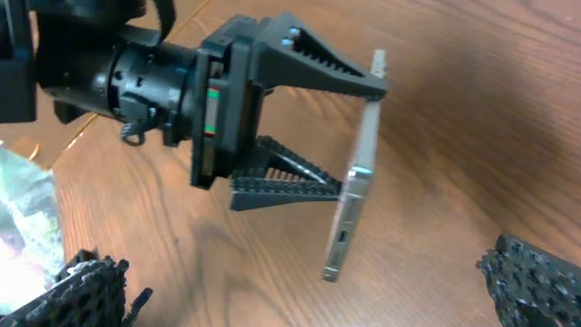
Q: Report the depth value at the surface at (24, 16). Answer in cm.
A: 18.8
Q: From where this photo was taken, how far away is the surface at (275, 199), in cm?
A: 24.2
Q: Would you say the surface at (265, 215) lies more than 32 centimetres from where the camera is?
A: yes
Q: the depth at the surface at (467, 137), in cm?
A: 35.4
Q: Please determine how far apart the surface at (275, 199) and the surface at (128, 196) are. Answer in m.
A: 0.447
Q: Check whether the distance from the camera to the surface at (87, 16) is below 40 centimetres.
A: yes
